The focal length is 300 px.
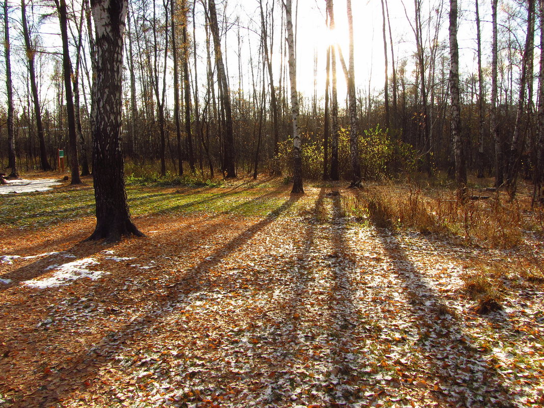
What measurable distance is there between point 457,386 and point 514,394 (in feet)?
1.07

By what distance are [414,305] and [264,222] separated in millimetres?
4295

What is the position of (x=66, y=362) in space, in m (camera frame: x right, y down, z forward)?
(-1.57, 1.21, 2.31)

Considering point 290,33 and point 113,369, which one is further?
point 290,33

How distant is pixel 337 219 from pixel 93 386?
593cm

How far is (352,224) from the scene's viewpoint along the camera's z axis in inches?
268

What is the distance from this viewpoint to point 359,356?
2447mm

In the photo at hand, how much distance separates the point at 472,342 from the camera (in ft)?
8.43

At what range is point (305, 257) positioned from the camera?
4777 mm

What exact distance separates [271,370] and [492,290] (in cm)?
256

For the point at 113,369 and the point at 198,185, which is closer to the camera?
the point at 113,369

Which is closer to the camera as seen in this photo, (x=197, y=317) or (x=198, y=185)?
(x=197, y=317)

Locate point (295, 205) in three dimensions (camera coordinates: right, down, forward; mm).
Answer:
(710, 46, 9070)

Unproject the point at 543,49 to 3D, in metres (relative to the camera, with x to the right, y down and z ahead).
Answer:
(7.93, -4.51, 8.84)

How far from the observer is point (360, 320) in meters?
2.97

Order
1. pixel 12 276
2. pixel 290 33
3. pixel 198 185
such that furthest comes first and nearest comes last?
pixel 198 185 → pixel 290 33 → pixel 12 276

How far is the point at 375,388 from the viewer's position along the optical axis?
210 centimetres

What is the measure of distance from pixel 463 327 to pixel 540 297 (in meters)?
1.18

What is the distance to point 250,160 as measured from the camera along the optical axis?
21.1 m

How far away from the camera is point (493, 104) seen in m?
13.8

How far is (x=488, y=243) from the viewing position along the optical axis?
5098mm

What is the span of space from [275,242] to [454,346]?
3403 millimetres

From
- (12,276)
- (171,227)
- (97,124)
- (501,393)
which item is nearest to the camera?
(501,393)
